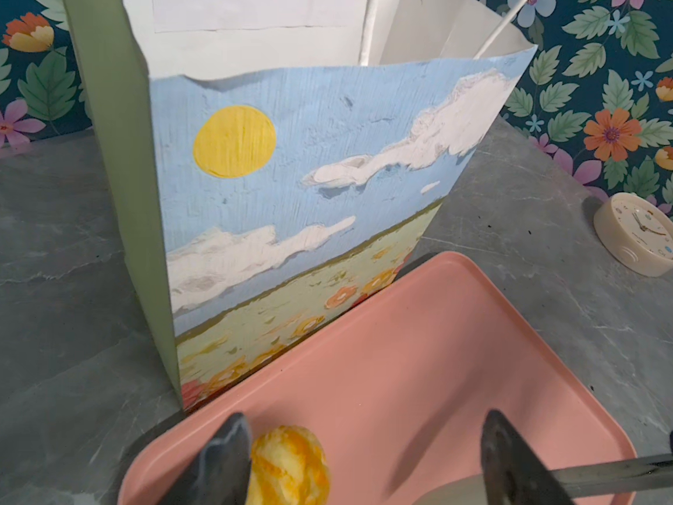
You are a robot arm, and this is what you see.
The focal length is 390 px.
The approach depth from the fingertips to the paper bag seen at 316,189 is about 109 millimeters.
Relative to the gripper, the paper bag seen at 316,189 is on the left.
